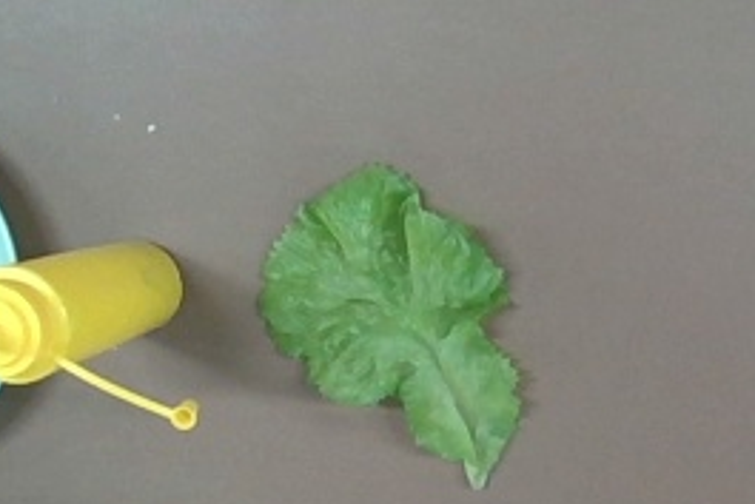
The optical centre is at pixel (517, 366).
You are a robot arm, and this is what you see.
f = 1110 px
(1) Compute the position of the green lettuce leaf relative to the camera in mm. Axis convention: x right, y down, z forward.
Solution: (-69, -39, 556)
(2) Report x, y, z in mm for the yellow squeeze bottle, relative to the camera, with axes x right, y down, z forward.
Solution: (-191, -18, 428)
